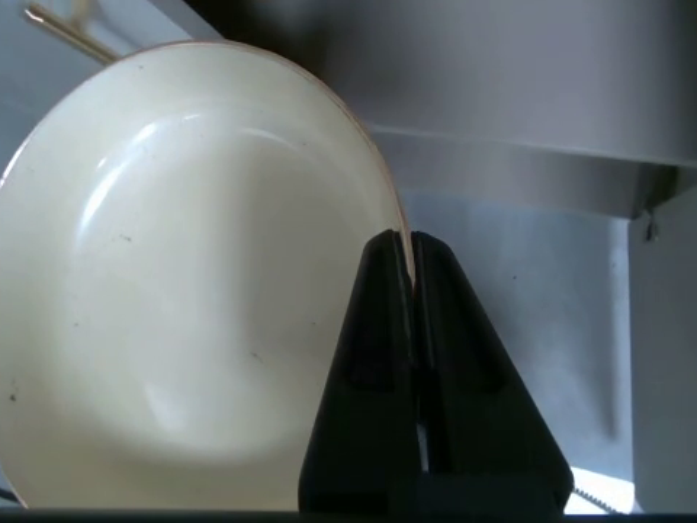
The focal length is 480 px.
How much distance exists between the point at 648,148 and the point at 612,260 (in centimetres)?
41.2

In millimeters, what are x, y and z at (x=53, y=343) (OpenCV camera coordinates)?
(-98, 27, 164)

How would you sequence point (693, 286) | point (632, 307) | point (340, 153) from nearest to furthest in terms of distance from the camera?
1. point (340, 153)
2. point (693, 286)
3. point (632, 307)

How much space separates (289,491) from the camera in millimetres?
147

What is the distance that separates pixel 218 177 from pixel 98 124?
0.137ft

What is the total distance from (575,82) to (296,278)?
1.331 feet

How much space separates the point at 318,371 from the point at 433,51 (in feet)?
1.40

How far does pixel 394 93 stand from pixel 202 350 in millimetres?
403

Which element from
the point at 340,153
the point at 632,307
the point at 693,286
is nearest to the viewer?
the point at 340,153

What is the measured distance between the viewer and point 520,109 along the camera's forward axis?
45.7 cm

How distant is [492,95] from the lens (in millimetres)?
466

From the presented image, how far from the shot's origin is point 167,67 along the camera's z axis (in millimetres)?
149

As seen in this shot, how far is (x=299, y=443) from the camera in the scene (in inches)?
6.11

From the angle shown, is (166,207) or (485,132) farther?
(485,132)

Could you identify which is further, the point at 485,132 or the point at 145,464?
the point at 485,132

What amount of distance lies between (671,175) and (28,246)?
0.62 metres

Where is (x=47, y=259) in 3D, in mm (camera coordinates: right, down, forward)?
(-102, -1, 167)

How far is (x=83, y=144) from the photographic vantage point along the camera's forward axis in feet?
0.53

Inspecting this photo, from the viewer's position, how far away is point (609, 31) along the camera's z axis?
0.43 meters

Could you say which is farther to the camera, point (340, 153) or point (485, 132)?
point (485, 132)

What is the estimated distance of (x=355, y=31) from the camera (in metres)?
0.51

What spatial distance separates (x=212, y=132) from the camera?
162 mm

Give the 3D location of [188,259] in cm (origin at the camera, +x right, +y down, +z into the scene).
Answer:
(-5.6, -0.1, 17.0)
